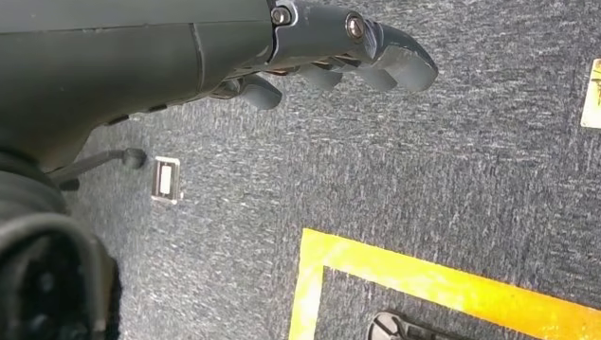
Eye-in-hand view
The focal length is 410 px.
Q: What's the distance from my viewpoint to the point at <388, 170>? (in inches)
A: 25.0 in
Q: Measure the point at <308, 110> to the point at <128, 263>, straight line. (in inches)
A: 27.2 in
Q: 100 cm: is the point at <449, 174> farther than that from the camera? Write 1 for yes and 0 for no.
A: 0
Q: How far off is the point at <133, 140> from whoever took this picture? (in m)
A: 1.097 m
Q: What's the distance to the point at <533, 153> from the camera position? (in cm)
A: 50.5 cm
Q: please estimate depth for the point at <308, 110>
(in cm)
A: 74.0 cm
